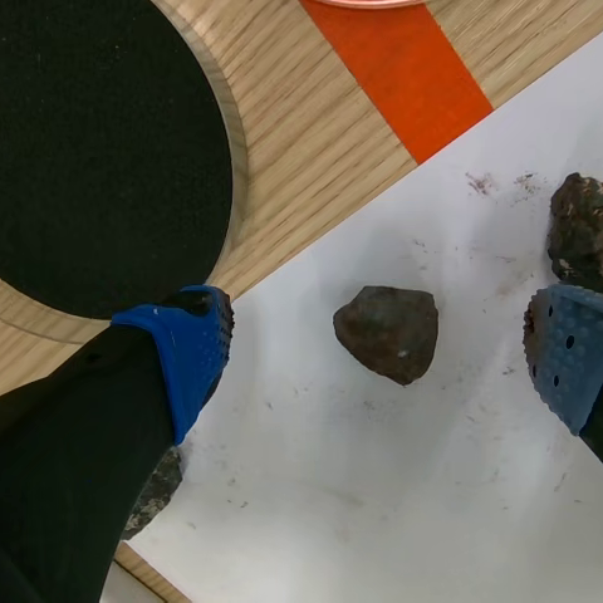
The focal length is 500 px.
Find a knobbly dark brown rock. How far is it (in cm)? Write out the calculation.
Pixel: (387, 327)
Endpoints: (334, 322), (435, 342)
Span in the image = sqrt((435 - 334)**2 + (342 - 322)**2) = 103 px
Real span ~ 2.5 cm
Depth = focal length * real span / span in the image = 500 * 2.5 / 103 = 12.1 cm
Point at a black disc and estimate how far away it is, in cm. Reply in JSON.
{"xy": [83, 166], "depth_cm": 12.0}
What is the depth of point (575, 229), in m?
0.10
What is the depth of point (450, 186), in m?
0.11
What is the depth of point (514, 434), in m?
0.14
